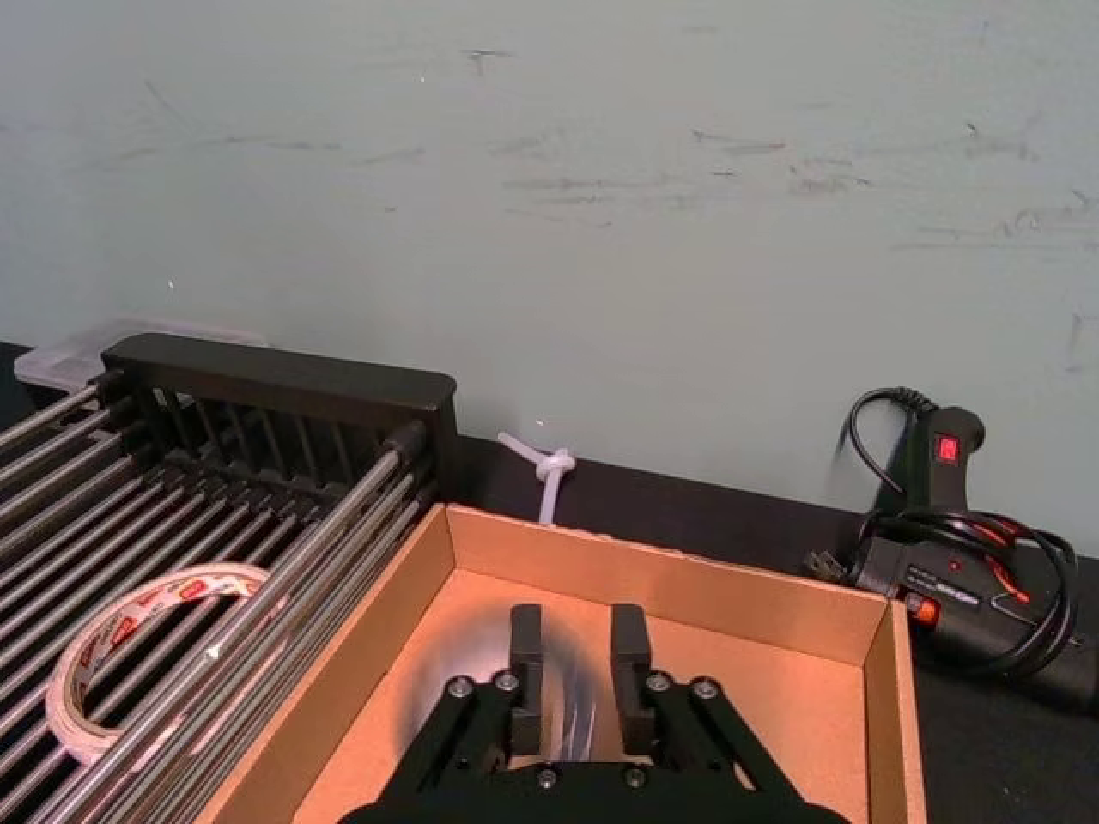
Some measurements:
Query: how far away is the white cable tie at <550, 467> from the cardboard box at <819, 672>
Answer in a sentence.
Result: The distance from the cardboard box at <819, 672> to the white cable tie at <550, 467> is 0.165 m.
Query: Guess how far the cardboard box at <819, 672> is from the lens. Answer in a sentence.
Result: In camera coordinates, the cardboard box at <819, 672> has a depth of 0.274 m.
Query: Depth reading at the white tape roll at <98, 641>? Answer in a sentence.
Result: The picture puts the white tape roll at <98, 641> at a depth of 0.281 m.
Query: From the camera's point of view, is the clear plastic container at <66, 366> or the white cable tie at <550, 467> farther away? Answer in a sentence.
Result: Of the two, the white cable tie at <550, 467> and the clear plastic container at <66, 366>, the farther is the clear plastic container.
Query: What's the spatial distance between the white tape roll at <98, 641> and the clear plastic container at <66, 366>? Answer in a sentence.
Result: The straight-line distance between the white tape roll at <98, 641> and the clear plastic container at <66, 366> is 0.250 m.
